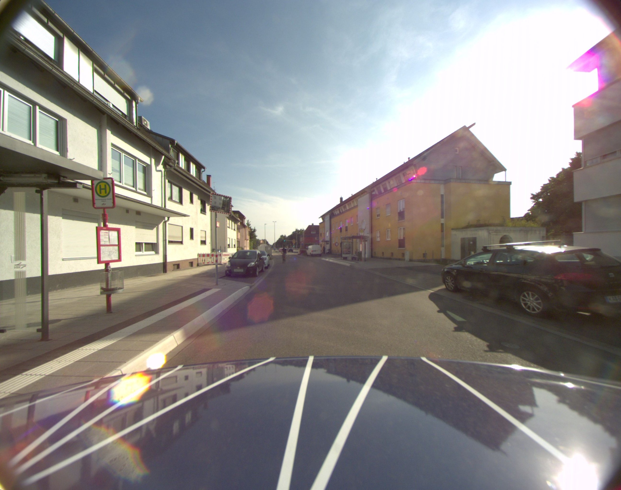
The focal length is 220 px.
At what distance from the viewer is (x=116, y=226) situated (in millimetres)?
9063

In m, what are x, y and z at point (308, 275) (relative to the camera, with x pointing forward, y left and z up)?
(13.13, 0.21, -1.67)

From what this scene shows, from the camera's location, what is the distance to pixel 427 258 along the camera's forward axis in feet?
67.4

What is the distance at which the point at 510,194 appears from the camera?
21396 millimetres

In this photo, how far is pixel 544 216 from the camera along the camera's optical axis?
2323 cm

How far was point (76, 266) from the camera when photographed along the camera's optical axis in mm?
7354

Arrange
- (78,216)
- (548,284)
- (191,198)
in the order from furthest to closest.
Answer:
(191,198)
(78,216)
(548,284)

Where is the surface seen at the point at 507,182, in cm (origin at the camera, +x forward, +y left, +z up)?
(2123, -1907, 634)

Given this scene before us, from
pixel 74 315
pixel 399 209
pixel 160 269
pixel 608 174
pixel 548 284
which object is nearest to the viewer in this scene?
pixel 548 284

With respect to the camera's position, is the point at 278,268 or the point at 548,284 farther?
the point at 278,268

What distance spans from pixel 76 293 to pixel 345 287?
925cm

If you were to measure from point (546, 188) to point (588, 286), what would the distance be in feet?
105

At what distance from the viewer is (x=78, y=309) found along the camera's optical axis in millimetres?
5356

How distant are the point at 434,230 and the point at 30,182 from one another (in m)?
23.5

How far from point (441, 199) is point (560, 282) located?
1915 centimetres

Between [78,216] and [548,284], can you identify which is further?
[78,216]

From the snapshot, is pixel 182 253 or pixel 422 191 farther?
pixel 422 191

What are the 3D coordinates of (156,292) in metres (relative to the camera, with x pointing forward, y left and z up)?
(7.54, 5.36, -1.54)

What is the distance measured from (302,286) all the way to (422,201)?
16.5m

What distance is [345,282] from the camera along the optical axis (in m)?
10.1

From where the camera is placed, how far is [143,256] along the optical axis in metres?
10.9

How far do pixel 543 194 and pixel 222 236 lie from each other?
41.6 m

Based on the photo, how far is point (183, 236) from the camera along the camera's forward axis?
1549 cm
